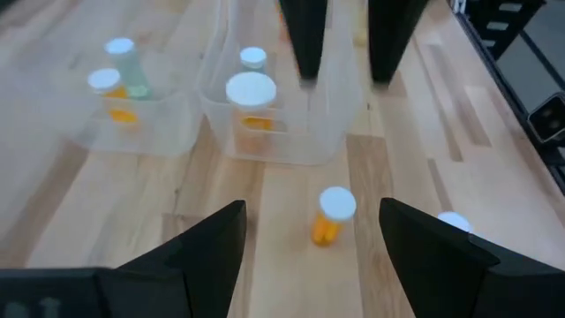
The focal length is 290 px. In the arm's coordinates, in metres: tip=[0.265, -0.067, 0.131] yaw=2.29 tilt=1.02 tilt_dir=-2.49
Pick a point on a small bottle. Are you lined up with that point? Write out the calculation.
Small bottle: at (338, 204)
Going straight down, the gripper lands at: (278, 299)
Gap right in the picture ~ 0.036 m
Gap up in the picture ~ 0.049 m
Picture right, in the arm's axes = (cos(yaw), sin(yaw)) = (cos(2.29), sin(2.29)) = (-0.659, 0.752)
Picture up, in the arm's axes = (-sin(yaw), cos(yaw)) = (-0.752, -0.659)
Move = gap right * picture right + gap up * picture up = 0.036 * (-0.659, 0.752) + 0.049 * (-0.752, -0.659) = (-0.061, -0.005) m
Target = tip + move = (0.265, -0.067) + (-0.061, -0.005) = (0.204, -0.072) m
Distance to move = sqrt((-0.061)**2 + (-0.005)**2) = 0.061 m
Lined up (within 0.02 m)? 0.061 >= 0.02, so no
